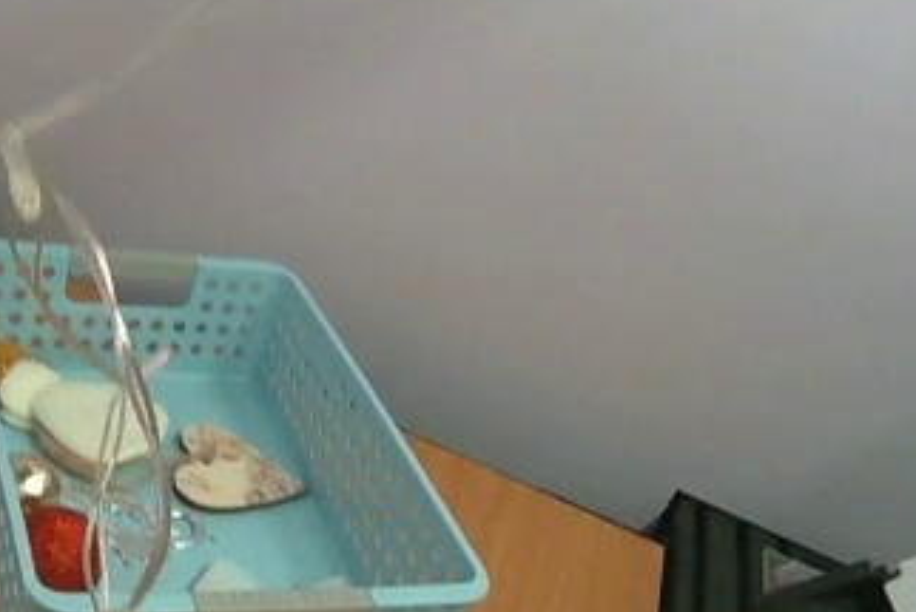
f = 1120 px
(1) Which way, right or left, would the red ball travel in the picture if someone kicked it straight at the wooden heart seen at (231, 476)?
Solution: right
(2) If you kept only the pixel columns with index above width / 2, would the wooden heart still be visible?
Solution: no
